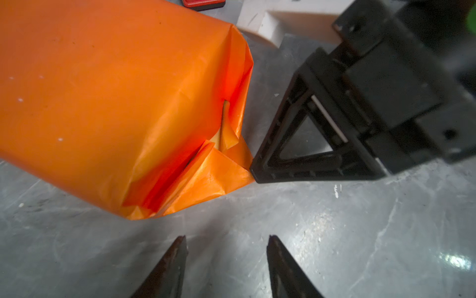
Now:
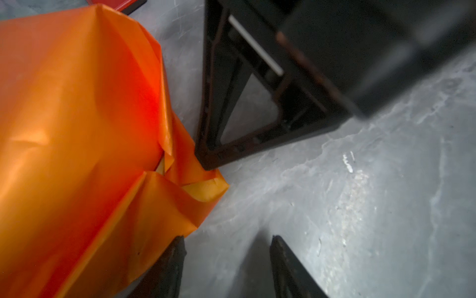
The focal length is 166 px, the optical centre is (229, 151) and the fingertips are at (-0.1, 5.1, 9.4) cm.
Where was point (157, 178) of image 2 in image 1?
[213, 150]
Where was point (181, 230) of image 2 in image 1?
[213, 191]
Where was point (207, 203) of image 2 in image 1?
[239, 179]
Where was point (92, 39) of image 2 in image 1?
[222, 45]
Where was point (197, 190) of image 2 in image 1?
[237, 170]
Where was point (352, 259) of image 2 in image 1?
[321, 251]
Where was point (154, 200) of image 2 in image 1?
[207, 162]
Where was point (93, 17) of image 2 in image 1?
[227, 31]
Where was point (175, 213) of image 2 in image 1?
[212, 179]
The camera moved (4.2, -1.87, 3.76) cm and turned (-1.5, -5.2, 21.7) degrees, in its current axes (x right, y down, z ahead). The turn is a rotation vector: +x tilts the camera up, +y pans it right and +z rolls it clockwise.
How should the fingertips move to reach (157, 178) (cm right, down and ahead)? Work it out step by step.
Same point in image 1: (213, 150)
Lens distortion: small
Corrected for the turn = (213, 150) rotated by (1.5, 5.2, -21.7) degrees = (228, 149)
Shift in x = 228 - 157 = 71 px
Pixels from centre = 228 - 229 = -1 px
Depth = (focal length * move right - pixels from centre * move ahead) / shift = (166 * 4.2 - (-1) * 3.76) / 71 = (697.2 - (-3.76)) / 71 = 700.96 / 71 = 9.9 cm
Right of the camera = (x - centre x) * depth / focal length = (157 - 229) * 9.9 / 166 = -4.3 cm
Down from the camera = (y - centre y) * depth / focal length = (178 - 151) * 9.9 / 166 = 1.6 cm
Offset = (right, down, depth) - fingertips = (-4.3, 1.6, 9.9) - (-0.1, 5.1, 9.4) = (-4.2, -3.5, 0.5) cm
Would the fingertips close on that exact spot? no
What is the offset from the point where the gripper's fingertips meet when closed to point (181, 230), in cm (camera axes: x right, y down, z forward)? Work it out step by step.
Same point in image 1: (213, 191)
Lens distortion: small
Corrected for the turn = (213, 191) rotated by (1.5, 5.2, -21.7) degrees = (243, 187)
Shift in x = 243 - 181 = 62 px
Pixels from centre = 243 - 229 = 14 px
Depth = (focal length * move right - pixels from centre * move ahead) / shift = (166 * 4.2 - 14 * 3.76) / 62 = (697.2 - 52.64) / 62 = 644.56 / 62 = 10.4 cm
Right of the camera: about -3.0 cm
Down from the camera: about 4.6 cm
Offset = (right, down, depth) - fingertips = (-3.0, 4.6, 10.4) - (-0.1, 5.1, 9.4) = (-2.9, -0.5, 1.0) cm
Would the fingertips close on that exact spot? maybe
